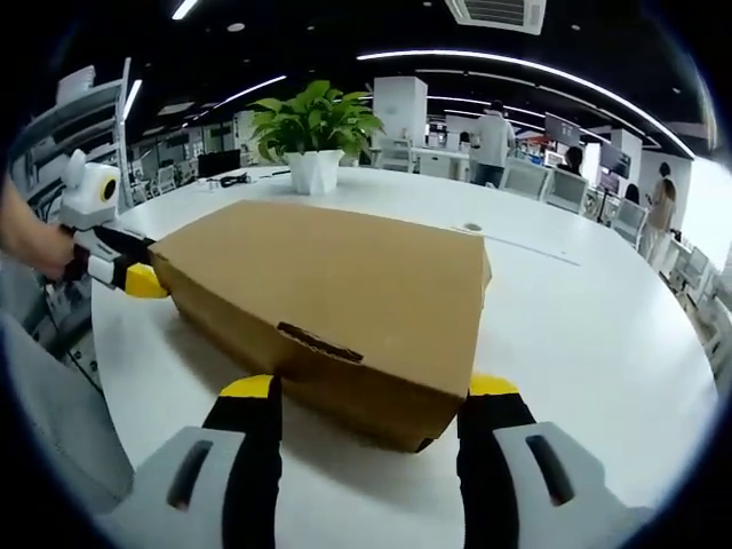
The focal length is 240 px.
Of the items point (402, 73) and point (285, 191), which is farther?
point (402, 73)

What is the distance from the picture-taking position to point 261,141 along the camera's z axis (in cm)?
60.3

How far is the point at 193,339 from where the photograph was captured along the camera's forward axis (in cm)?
19.7

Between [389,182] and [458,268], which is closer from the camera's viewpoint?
[458,268]

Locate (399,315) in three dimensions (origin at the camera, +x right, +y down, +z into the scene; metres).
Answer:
(0.014, 0.019, 0.101)

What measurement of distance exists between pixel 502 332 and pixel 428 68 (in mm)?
5567

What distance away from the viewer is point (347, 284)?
11.9cm

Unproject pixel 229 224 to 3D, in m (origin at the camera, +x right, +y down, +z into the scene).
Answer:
(-0.130, -0.043, 0.198)

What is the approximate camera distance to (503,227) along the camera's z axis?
47.7cm

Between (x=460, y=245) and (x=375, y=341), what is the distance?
102 millimetres

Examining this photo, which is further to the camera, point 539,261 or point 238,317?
point 539,261

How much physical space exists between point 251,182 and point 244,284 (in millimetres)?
977

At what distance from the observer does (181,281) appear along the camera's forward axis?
0.14 meters

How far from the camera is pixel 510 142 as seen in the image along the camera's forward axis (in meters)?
2.02

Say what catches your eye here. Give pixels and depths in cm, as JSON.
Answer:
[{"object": "potted green plant", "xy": [309, 137], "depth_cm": 55.0}, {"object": "box", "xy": [344, 286], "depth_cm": 11.8}]

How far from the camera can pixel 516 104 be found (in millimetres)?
4045

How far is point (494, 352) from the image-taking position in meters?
0.19

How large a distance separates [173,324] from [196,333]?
4.5 centimetres
